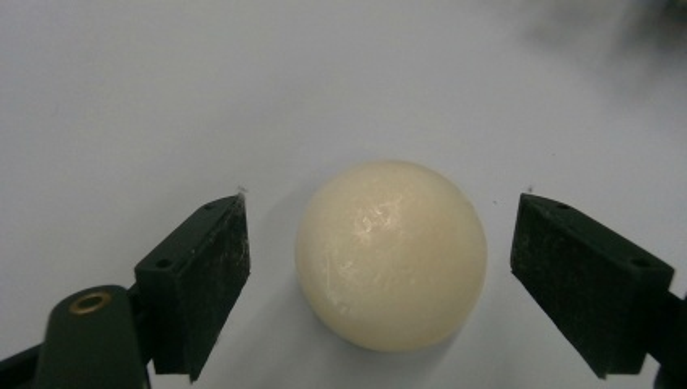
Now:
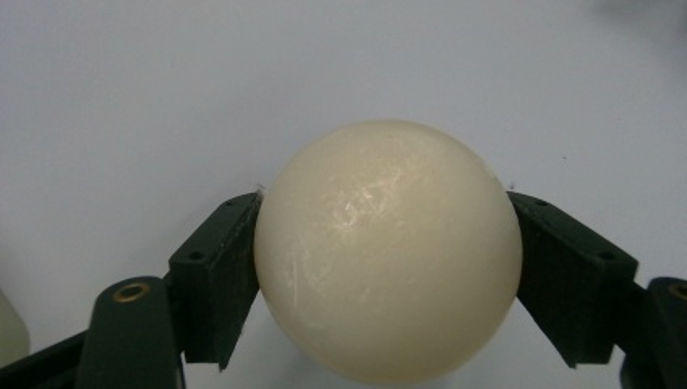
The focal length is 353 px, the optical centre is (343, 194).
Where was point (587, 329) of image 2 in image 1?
on the gripper
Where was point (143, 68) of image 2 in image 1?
[26, 118]
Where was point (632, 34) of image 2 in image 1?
[565, 64]
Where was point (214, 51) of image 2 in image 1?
[112, 95]
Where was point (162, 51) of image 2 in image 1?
[52, 97]
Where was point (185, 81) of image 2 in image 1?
[75, 132]
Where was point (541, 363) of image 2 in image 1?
out of view
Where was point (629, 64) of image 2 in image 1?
[563, 95]
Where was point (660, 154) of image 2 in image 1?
[598, 194]
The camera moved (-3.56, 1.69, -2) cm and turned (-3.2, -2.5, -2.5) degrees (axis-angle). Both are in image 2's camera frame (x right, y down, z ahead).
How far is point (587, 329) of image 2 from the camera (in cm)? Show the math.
In image 1: it moves with the camera, so can't triangulate
Estimated depth ≈ 6.9 cm
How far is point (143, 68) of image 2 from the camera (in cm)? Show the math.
In image 1: (26, 118)
Lens distortion: small
Corrected for the turn = (26, 118) rotated by (3.2, 2.5, 2.5) degrees = (52, 87)
Shift in x = 52 - 143 = -91 px
Pixels from centre = 52 - 343 = -291 px
Depth = (focal length * move right - pixels from centre * move ahead) / shift = (353 * (-3.56) - (-291) * (-2)) / (-91) = (-1256.68 - 582) / (-91) = -1838.68 / (-91) = 20.2 cm
